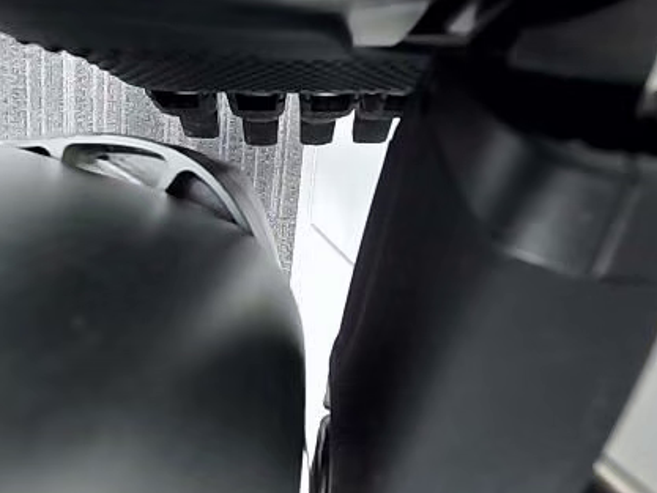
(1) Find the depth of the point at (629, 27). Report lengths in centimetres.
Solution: 4.8 centimetres
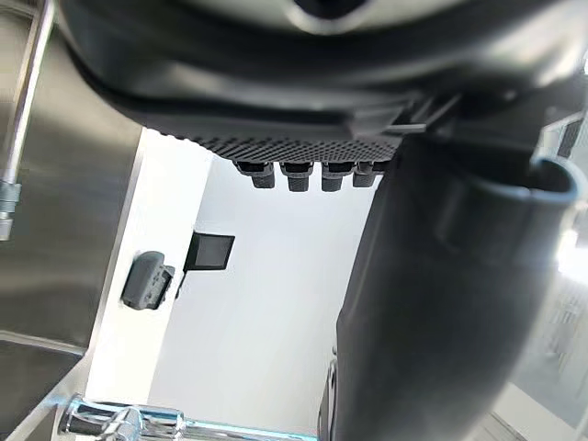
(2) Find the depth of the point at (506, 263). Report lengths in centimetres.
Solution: 4.4 centimetres
